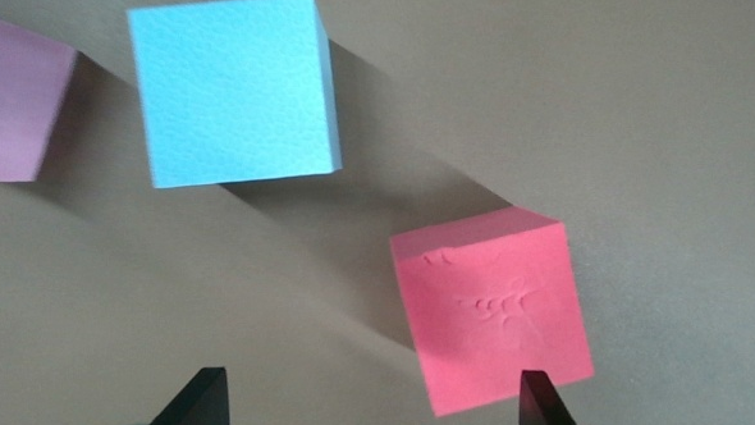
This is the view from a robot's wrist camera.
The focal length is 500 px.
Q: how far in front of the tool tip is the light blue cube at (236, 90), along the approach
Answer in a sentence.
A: Ignoring sideways offset, the light blue cube at (236, 90) is ahead of the fingertips along the tool axis by 0.8cm.
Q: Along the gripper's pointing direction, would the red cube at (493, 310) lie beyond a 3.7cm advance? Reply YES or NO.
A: NO
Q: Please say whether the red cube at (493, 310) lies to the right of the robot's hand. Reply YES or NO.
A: YES
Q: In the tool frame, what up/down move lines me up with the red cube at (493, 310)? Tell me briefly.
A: Go 2.5cm up.
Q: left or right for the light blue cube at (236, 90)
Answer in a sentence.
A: From the hand's current position, the light blue cube at (236, 90) is to the left.
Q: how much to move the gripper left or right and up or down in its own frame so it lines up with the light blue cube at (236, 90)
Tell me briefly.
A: You'd move 4.5cm left and 10.2cm up.
